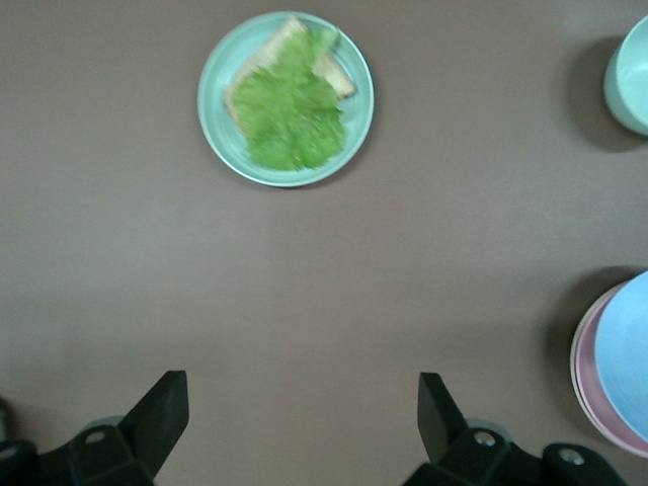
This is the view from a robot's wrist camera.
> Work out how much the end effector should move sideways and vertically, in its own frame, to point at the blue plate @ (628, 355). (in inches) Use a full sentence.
The in-plane displacement from the gripper axis to the blue plate @ (628, 355) amounts to 13.2 inches right and 3.0 inches down.
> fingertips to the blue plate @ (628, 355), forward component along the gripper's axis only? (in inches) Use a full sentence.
The forward distance from the fingertips along the gripper's pointing direction to the blue plate @ (628, 355) is 9.9 inches.
